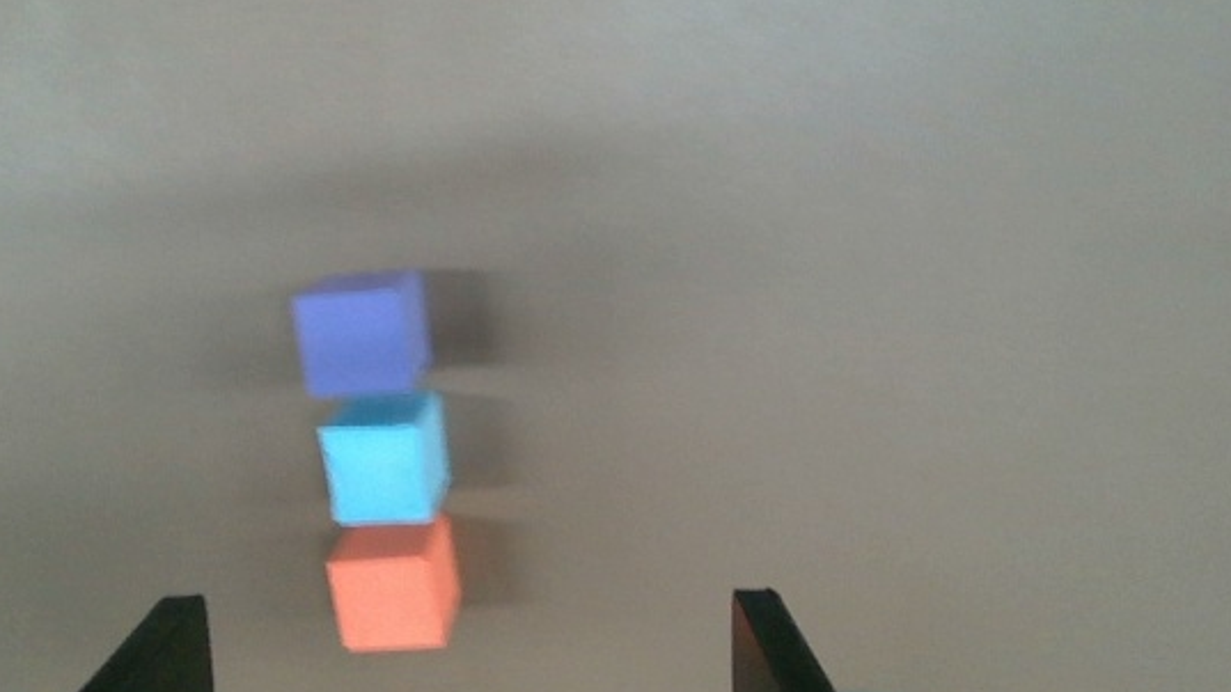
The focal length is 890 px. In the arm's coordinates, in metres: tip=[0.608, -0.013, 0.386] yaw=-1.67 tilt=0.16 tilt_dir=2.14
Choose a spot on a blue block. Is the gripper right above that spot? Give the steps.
Blue block: pixel (388, 459)
Spot straight below the gripper: (585, 245)
Gap right in the image: about -0.113 m
Gap up in the image: about -0.118 m
Image right, in the arm's axes = (cos(yaw), sin(yaw)) = (cos(-1.67), sin(-1.67)) = (-0.099, -0.995)
Image up, in the arm's axes = (-sin(yaw), cos(yaw)) = (0.995, -0.099)
Move = gap right * image right + gap up * image up = -0.113 * (-0.099, -0.995) + (-0.118) * (0.995, -0.099) = (-0.106, 0.124) m
Goal = tip + move = (0.608, -0.013) + (-0.106, 0.124) = (0.502, 0.111) m
Distance to move = sqrt((-0.106)^2 + 0.124^2) = 0.163 m
Lined up (within 0.02 m)? 0.163 >= 0.02, so no
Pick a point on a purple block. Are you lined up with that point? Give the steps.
Purple block: pixel (361, 333)
Spot straight below the gripper: (585, 245)
Gap right in the image: about -0.125 m
Gap up in the image: about -0.040 m
Image right, in the arm's axes = (cos(yaw), sin(yaw)) = (cos(-1.67), sin(-1.67)) = (-0.099, -0.995)
Image up, in the arm's axes = (-sin(yaw), cos(yaw)) = (0.995, -0.099)
Move = gap right * image right + gap up * image up = -0.125 * (-0.099, -0.995) + (-0.040) * (0.995, -0.099) = (-0.027, 0.128) m
Goal = tip + move = (0.608, -0.013) + (-0.027, 0.128) = (0.581, 0.115) m
Distance to move = sqrt((-0.027)^2 + 0.128^2) = 0.131 m
Lined up (within 0.02 m)? 0.131 >= 0.02, so no
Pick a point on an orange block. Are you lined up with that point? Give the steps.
Orange block: pixel (395, 587)
Spot straight below the gripper: (585, 245)
Gap right in the image: about -0.114 m
Gap up in the image: about -0.202 m
Image right, in the arm's axes = (cos(yaw), sin(yaw)) = (cos(-1.67), sin(-1.67)) = (-0.099, -0.995)
Image up, in the arm's axes = (-sin(yaw), cos(yaw)) = (0.995, -0.099)
Move = gap right * image right + gap up * image up = -0.114 * (-0.099, -0.995) + (-0.202) * (0.995, -0.099) = (-0.190, 0.133) m
Goal = tip + move = (0.608, -0.013) + (-0.190, 0.133) = (0.418, 0.120) m
Distance to move = sqrt((-0.190)^2 + 0.133^2) = 0.232 m
Lined up (within 0.02 m)? 0.232 >= 0.02, so no
